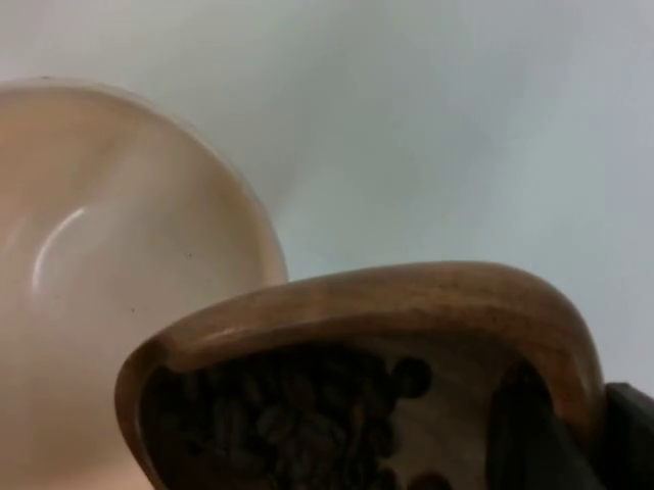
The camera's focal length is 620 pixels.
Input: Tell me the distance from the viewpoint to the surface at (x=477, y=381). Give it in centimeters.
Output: 12.3
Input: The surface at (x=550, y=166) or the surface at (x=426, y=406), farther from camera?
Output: surface at (x=550, y=166)
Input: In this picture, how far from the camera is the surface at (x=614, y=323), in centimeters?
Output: 40.2
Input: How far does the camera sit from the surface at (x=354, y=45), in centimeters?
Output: 37.3
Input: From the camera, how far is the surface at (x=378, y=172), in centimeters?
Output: 37.7
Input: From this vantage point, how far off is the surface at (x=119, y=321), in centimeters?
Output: 35.9
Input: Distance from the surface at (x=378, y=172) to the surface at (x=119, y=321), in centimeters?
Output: 17.6
